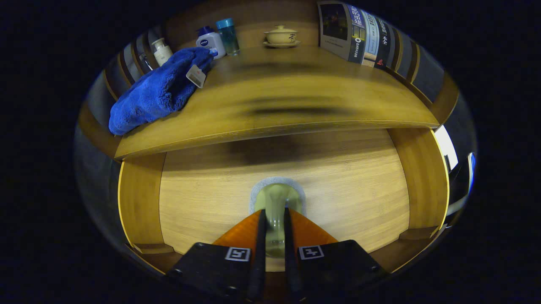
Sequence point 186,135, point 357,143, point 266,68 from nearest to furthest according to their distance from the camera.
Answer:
point 186,135
point 266,68
point 357,143

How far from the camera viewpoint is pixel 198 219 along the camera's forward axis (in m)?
0.18

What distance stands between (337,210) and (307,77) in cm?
22.1

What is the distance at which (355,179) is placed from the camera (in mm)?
190

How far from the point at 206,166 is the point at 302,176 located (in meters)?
0.17

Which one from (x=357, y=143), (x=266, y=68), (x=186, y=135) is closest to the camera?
(x=186, y=135)

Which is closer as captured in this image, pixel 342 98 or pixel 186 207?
pixel 342 98

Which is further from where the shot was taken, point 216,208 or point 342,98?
point 216,208

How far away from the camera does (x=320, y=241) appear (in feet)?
0.23

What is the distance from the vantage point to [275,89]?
139 millimetres

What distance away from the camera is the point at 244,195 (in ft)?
0.66

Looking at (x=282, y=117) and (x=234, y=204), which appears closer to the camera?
(x=282, y=117)

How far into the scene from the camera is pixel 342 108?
11.8 cm

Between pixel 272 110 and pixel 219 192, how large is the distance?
0.569 feet

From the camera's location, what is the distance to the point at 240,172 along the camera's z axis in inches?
8.65

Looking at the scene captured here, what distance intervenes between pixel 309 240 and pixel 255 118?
0.12 metres

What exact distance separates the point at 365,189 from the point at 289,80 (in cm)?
22.1

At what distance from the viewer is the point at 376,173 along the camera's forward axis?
0.620 ft

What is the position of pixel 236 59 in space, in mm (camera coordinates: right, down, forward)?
(-81, -233, 218)

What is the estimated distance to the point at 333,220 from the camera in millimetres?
163

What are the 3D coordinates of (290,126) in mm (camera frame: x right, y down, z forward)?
(13, -25, 113)

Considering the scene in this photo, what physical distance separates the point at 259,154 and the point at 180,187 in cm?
18.0

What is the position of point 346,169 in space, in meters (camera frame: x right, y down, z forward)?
(0.119, 0.030, 0.200)
